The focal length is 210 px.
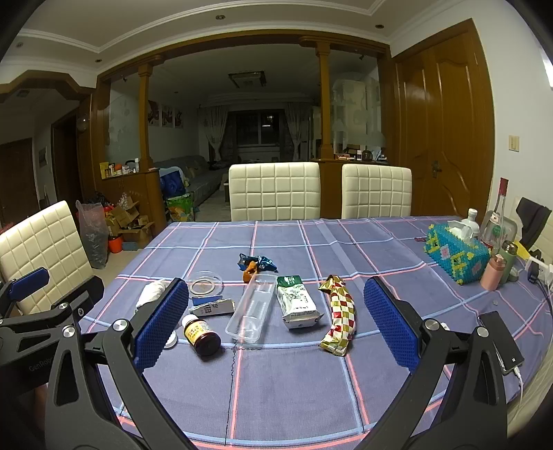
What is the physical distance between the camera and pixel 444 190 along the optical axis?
128.2 centimetres

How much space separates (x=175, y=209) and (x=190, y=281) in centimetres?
250.6

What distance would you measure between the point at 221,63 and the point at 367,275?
3657mm

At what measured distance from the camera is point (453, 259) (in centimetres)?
39.1

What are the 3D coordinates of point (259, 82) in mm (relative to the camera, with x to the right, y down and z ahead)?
(-347, -2893, 3724)

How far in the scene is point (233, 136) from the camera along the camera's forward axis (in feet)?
16.56

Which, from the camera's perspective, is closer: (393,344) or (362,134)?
(393,344)

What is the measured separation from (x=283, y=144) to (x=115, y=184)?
13.045 feet

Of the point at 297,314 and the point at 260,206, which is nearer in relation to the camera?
the point at 297,314

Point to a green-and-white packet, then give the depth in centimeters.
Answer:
(298, 302), 33.7 centimeters

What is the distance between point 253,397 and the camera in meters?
0.20

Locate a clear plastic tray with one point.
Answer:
(251, 308)

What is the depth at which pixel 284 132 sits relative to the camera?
4985mm

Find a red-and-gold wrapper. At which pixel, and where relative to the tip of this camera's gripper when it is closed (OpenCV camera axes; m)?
(340,317), offset (0.099, 0.111, 0.169)

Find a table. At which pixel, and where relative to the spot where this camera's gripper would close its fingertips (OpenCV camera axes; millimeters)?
[276,388], offset (0, 181, 88)

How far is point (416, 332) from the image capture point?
64 mm

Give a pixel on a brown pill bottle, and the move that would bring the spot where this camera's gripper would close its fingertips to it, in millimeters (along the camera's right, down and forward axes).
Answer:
(200, 334), offset (-106, 121, 127)

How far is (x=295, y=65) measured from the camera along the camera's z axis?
9.584 ft

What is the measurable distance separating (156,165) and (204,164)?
1934 millimetres

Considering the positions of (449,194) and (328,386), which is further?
(449,194)

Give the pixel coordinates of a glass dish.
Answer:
[205,283]

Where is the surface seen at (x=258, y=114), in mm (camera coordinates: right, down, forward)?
(-437, -2697, 4859)

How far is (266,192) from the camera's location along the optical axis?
0.91 metres
